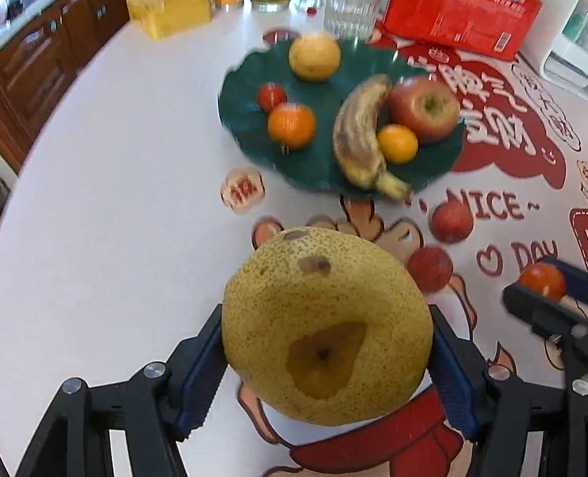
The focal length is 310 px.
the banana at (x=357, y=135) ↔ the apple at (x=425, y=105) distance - 3.0 in
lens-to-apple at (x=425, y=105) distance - 9.1 in
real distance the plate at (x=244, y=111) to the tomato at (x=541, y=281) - 10.4 in
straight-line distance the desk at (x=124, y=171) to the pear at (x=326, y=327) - 10.0 in
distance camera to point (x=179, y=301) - 8.0 in
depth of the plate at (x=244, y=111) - 10.5 in
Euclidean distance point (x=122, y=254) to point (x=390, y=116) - 10.1 in
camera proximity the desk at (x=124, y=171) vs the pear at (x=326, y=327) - the pear
